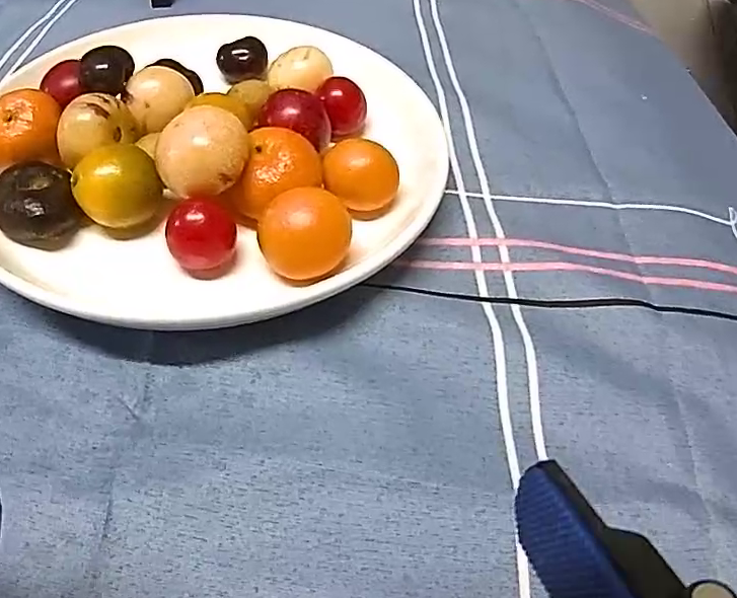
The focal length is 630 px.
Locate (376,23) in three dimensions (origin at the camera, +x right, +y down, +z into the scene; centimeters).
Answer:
(1.2, -20.5, 43.6)

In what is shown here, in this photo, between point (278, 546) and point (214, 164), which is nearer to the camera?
point (278, 546)

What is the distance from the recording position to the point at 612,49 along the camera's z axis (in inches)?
18.00

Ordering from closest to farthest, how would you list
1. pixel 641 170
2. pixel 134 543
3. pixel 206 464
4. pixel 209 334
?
pixel 134 543 → pixel 206 464 → pixel 209 334 → pixel 641 170

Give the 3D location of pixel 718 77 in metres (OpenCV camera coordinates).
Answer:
(0.856, -0.511, 1.255)

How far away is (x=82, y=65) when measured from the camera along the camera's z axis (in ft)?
0.997

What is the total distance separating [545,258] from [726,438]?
0.403 feet

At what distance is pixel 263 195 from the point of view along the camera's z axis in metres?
0.271

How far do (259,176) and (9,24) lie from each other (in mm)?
336

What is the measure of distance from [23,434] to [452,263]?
202mm

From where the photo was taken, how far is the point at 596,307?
0.280m

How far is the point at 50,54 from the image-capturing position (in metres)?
0.331

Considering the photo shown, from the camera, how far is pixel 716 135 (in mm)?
406

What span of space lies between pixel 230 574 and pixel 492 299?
0.163 metres

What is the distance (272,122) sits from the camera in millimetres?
302

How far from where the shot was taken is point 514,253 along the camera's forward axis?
0.976ft

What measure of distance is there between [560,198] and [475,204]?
51 mm

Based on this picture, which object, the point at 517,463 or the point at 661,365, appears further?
the point at 661,365

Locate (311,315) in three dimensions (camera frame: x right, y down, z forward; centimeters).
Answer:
(-2.4, 0.7, 26.4)

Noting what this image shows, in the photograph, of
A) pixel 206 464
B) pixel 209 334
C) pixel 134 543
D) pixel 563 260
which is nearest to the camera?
pixel 134 543

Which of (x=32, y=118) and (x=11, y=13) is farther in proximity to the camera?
(x=11, y=13)

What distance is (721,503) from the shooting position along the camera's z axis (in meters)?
0.222

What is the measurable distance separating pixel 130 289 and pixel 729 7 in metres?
1.424
